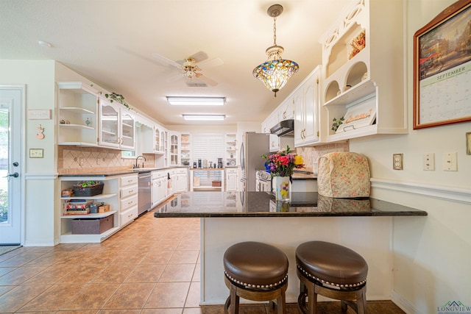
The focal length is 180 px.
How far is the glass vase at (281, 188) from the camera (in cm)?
145.0
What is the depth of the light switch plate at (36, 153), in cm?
242.8
